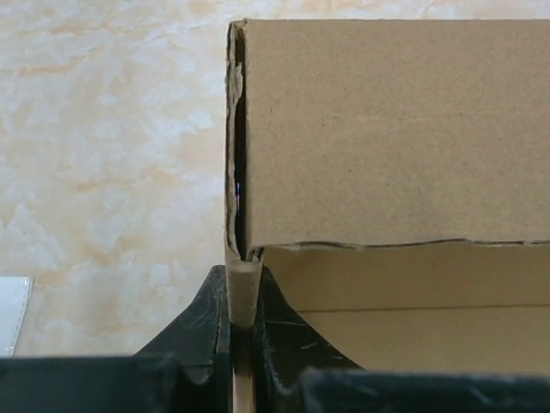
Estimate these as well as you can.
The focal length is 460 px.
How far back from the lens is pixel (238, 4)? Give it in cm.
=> Approximately 43.1 cm
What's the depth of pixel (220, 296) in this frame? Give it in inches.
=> Approximately 4.4 in
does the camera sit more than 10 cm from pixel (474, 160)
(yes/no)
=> No
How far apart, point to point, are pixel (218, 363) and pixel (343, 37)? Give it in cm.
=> Approximately 7.0 cm
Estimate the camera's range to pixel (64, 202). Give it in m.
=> Approximately 0.318 m
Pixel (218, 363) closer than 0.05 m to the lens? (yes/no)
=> No
